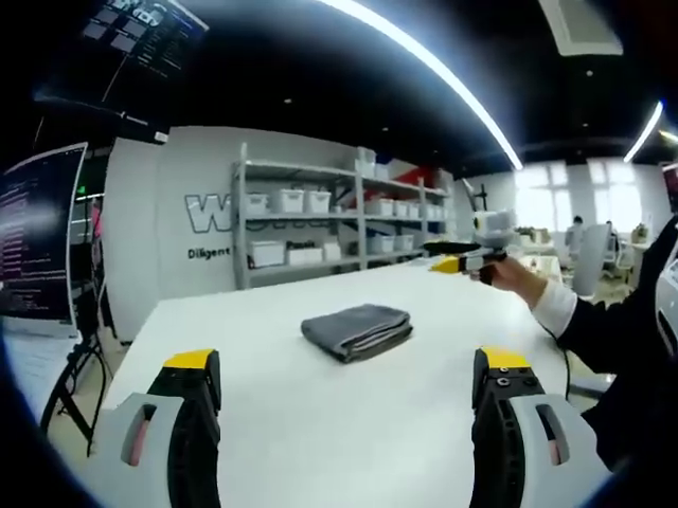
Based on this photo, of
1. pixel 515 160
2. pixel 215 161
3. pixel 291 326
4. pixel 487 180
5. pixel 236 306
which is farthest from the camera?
pixel 487 180

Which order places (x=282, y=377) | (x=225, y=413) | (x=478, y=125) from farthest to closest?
(x=478, y=125) > (x=282, y=377) > (x=225, y=413)

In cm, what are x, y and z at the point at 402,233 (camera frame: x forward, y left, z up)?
(428.6, -114.5, 39.3)

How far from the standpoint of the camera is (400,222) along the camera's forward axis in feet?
13.920

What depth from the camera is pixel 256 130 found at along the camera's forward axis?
2.654 meters

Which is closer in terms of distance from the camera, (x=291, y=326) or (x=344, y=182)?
(x=291, y=326)

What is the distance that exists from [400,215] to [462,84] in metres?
2.215

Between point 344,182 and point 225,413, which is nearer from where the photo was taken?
point 225,413

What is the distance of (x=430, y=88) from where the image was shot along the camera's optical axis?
7.086ft

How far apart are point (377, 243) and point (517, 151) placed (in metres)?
4.229

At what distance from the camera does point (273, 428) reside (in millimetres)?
203

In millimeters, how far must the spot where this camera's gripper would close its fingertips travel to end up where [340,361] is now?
292

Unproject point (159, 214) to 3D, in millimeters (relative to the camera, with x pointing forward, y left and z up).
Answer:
(1925, 2122, 452)

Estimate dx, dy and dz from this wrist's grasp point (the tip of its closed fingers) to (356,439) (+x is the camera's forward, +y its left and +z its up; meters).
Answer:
(0.063, -0.017, -0.158)

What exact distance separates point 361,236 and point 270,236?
119.3 centimetres

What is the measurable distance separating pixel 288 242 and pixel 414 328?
2692mm

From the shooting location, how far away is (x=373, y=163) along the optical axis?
122.94 inches

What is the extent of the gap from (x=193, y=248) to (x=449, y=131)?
4362 mm

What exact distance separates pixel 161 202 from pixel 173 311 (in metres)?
2.133

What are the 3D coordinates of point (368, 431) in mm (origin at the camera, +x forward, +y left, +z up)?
(200, -29, -207)

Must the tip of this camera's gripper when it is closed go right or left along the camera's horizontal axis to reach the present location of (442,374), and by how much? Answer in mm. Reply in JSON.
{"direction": "right", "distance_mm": 160}

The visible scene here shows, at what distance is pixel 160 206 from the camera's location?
1.928 metres

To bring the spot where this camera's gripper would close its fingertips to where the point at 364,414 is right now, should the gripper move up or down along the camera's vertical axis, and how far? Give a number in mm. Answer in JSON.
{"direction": "down", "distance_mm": 154}

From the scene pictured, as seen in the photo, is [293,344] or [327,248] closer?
[293,344]

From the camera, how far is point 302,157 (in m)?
3.115

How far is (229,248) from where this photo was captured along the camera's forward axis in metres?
2.516

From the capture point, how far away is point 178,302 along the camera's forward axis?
771mm
